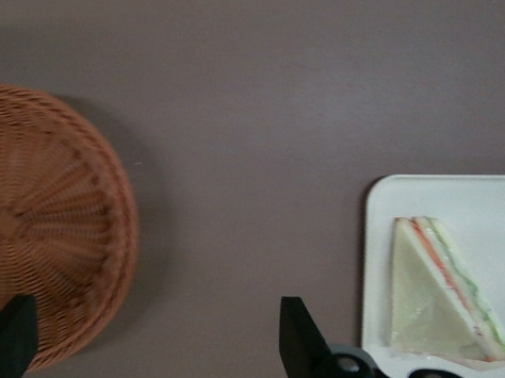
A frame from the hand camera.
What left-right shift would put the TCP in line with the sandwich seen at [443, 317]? 26.7 centimetres to the right.
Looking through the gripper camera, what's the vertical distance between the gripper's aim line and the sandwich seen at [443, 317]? 13.9 centimetres down.
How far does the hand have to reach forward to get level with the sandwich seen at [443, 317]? 23.0 centimetres.
